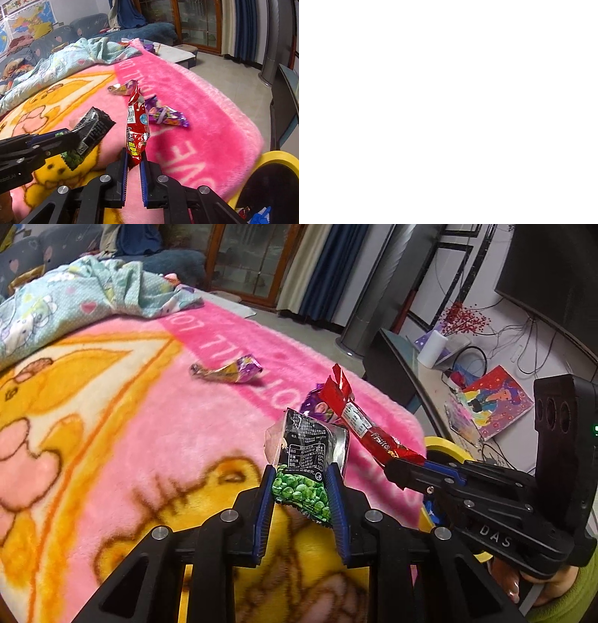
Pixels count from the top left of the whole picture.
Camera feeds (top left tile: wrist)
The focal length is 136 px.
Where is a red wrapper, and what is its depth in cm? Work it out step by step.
Pixel: (137, 126)
Edge pixels: (126, 126), (148, 126)
Size in pixels = 148 - 126 = 22 px
Actual size ≈ 2.2 cm
Depth = focal length · actual size / size in pixels = 136 · 2.2 / 22 = 13.6 cm
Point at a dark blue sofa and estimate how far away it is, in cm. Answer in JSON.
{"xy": [90, 26], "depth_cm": 227.2}
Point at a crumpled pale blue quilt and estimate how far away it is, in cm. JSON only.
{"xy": [63, 66], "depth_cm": 47.4}
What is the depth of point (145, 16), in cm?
219.1
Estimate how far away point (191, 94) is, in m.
0.253
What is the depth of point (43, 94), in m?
0.437
